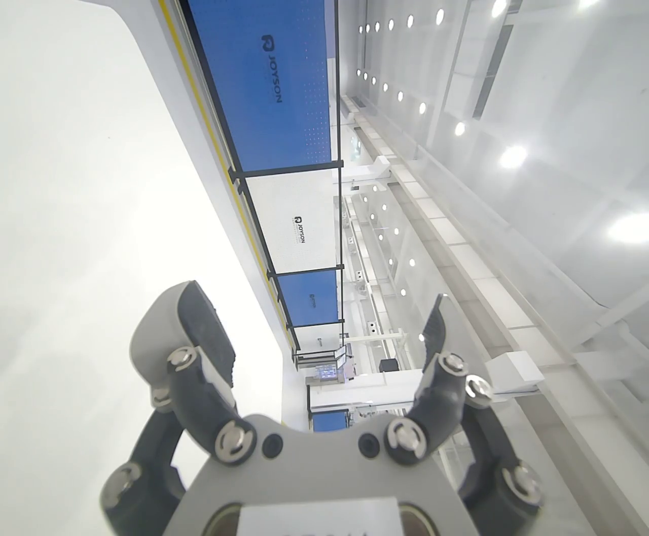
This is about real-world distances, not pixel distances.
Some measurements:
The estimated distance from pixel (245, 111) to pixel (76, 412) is 232 cm.
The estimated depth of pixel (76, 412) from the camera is 19 cm.
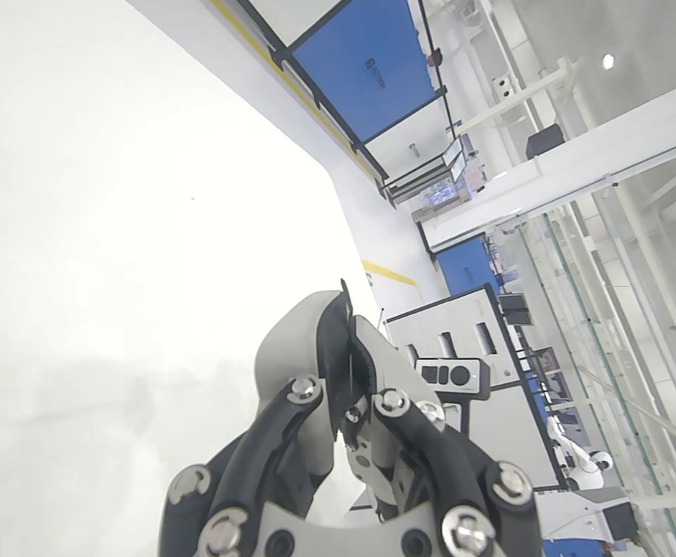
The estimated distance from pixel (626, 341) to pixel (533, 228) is 185 cm.
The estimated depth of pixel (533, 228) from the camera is 453 cm.
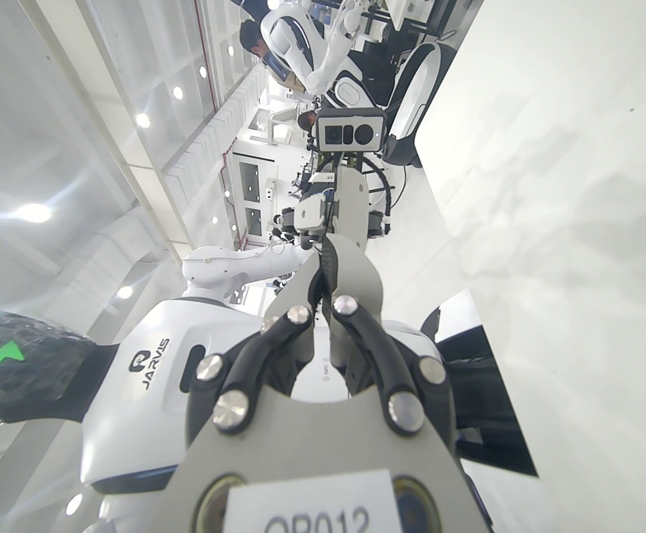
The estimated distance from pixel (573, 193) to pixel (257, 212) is 651 cm.
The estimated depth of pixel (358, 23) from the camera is 105 cm.
